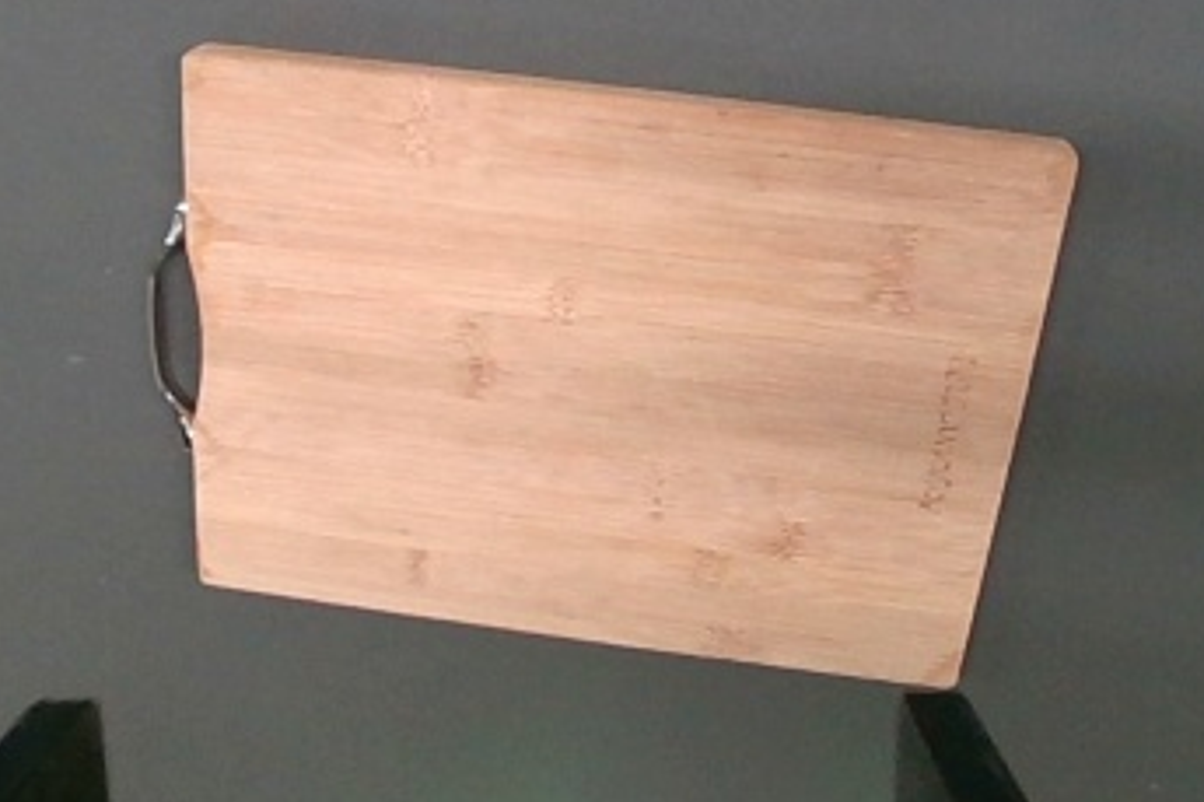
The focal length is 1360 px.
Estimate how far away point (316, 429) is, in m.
0.558
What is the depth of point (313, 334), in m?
0.542
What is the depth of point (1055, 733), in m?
0.586
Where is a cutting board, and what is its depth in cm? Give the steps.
Position in the image: (600, 362)
Edge pixels: (199, 318), (1020, 416)
Apparent size = √((1020 - 199)² + (416 - 318)²) = 827 px
Actual size ≈ 32.6 cm
Distance = focal length × actual size / apparent size = 1360 × 32.6 / 827 = 53.6 cm
